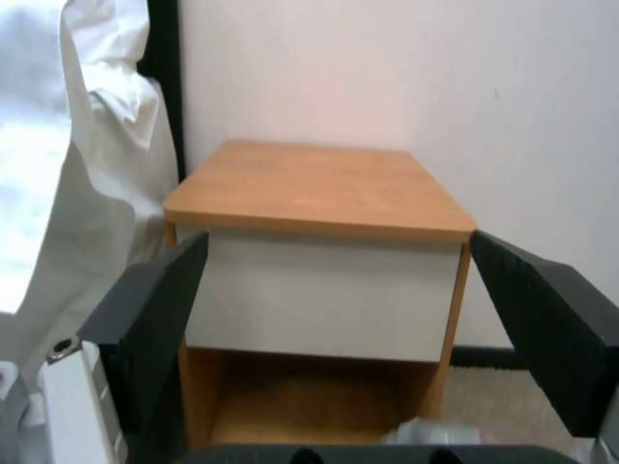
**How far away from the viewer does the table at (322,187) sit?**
461mm

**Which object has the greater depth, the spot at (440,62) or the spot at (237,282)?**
The spot at (440,62)

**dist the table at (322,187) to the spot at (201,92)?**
367mm

